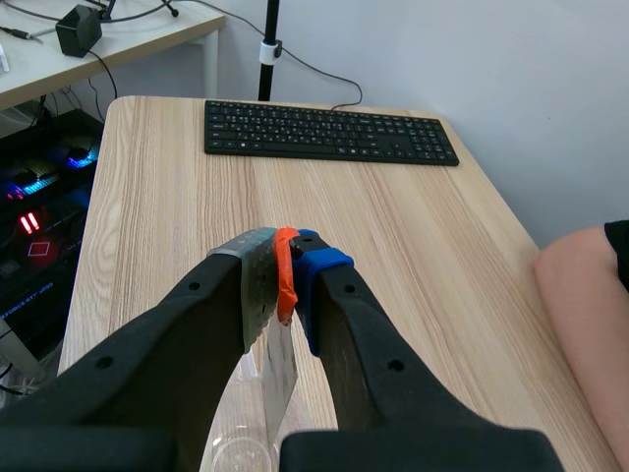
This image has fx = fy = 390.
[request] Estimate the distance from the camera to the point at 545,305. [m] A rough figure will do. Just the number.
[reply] 0.48
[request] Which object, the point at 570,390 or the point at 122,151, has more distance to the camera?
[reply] point at 122,151
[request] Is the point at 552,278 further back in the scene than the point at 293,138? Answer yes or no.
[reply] no
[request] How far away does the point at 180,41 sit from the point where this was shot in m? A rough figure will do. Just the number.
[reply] 0.79
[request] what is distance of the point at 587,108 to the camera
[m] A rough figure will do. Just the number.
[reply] 0.60
